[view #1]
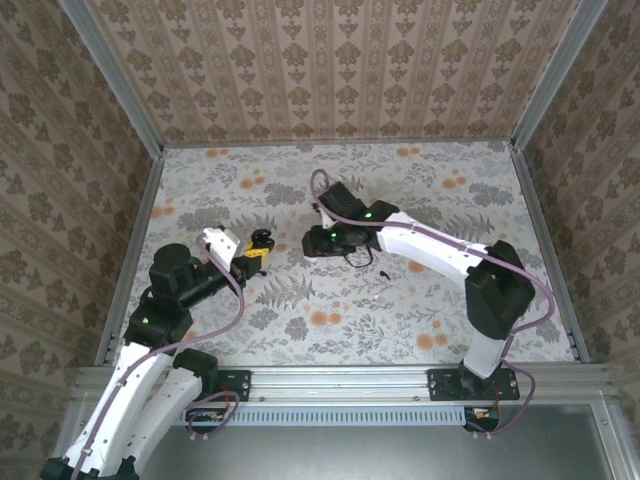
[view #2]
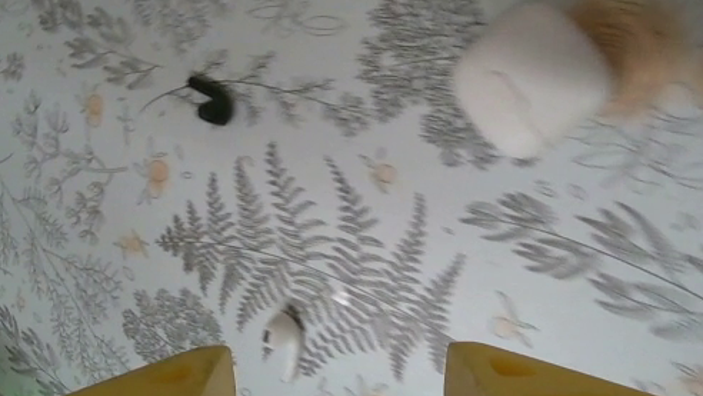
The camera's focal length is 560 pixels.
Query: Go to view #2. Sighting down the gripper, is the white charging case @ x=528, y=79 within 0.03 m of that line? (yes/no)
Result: No.
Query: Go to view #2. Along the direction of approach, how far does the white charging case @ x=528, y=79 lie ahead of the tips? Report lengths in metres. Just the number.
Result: 0.104
